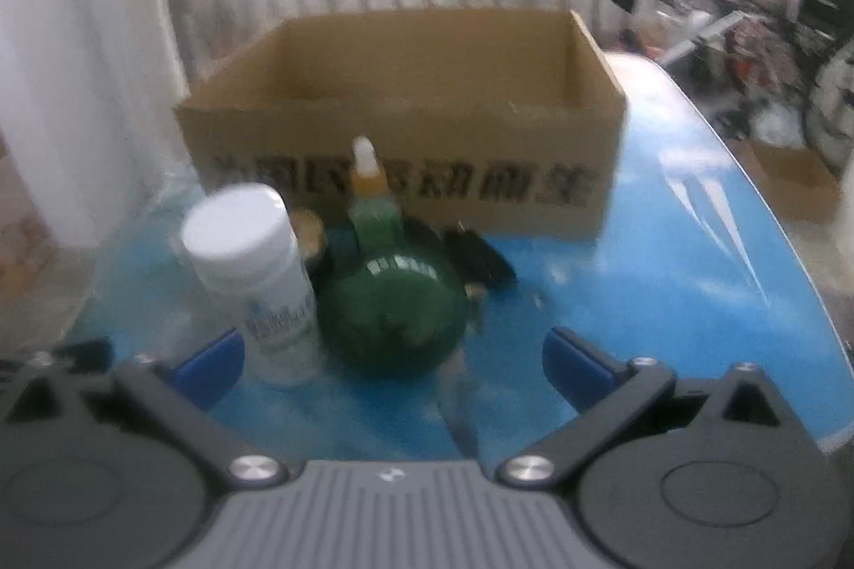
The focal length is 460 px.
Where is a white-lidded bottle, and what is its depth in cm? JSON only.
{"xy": [240, 241], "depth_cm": 20.7}
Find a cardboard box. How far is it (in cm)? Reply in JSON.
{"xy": [490, 114], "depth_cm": 28.8}
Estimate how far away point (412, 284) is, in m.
0.254
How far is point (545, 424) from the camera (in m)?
0.231
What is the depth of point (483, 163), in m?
0.312
